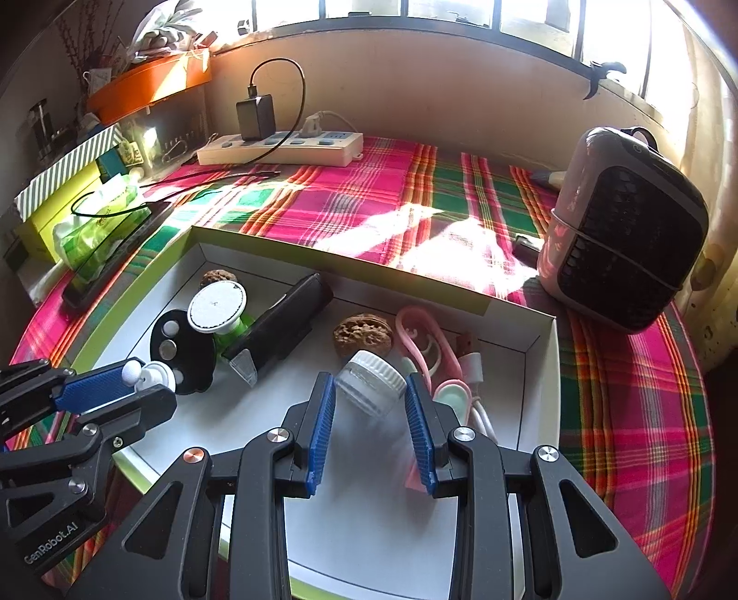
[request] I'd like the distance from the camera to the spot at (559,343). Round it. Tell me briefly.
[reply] 16cm, roughly.
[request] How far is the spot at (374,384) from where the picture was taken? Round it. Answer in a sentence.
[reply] I'd estimate 11cm.
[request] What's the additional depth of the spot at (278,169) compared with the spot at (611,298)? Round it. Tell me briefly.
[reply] Around 17cm, I think.
